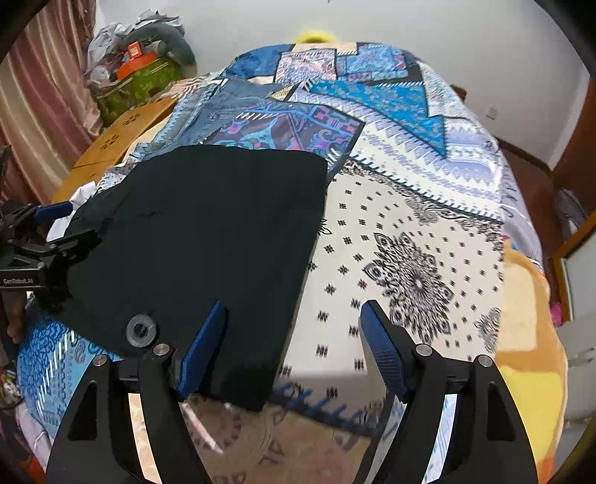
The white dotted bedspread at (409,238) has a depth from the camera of 0.201 m.
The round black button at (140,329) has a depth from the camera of 0.102 m.
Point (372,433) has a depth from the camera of 0.086 m.
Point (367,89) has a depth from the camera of 0.324 m.
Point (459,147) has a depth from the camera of 0.284 m.
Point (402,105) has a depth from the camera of 0.317 m.
